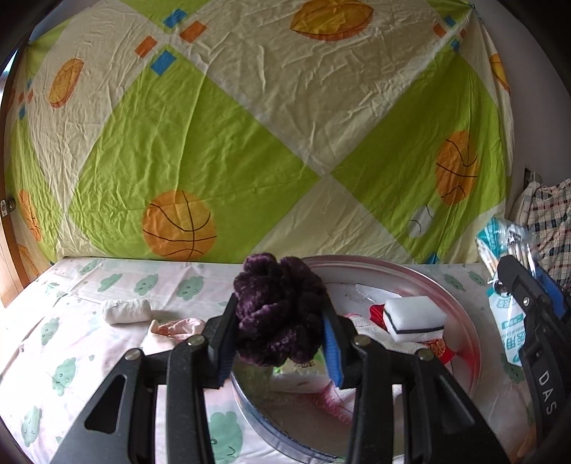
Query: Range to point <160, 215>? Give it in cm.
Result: roughly 33.6 cm
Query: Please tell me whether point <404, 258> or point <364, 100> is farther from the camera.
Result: point <404, 258>
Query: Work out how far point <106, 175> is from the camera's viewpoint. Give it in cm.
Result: roughly 29.4 cm
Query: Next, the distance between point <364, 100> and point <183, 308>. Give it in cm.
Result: roughly 41.9 cm
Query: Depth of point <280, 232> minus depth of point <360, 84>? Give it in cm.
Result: roughly 12.8 cm
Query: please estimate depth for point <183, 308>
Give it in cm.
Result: roughly 29.0 cm
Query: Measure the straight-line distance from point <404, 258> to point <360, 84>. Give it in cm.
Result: roughly 34.3 cm
